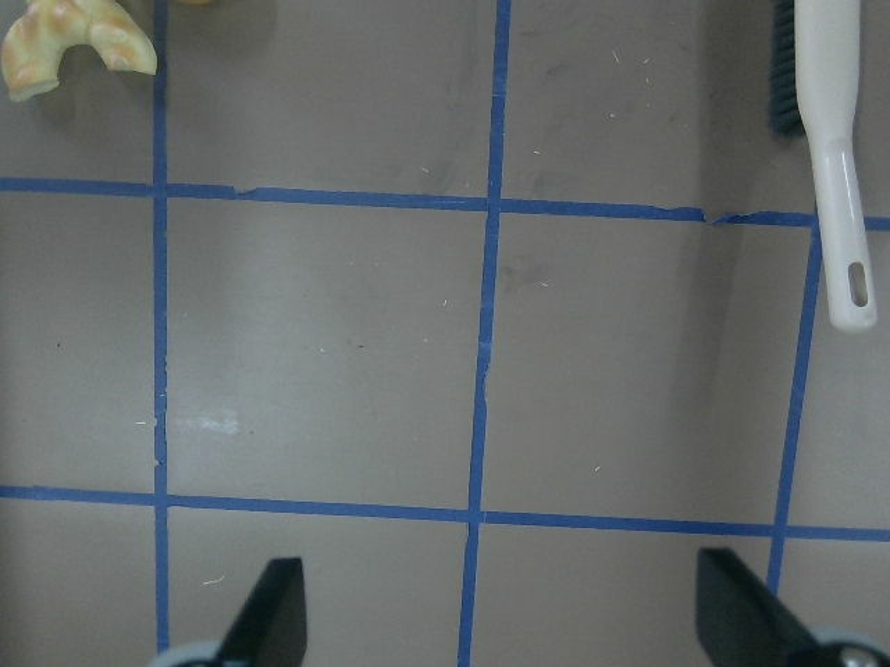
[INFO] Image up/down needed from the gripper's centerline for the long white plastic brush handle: Up.
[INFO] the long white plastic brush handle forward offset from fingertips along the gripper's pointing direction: 26.4 centimetres.
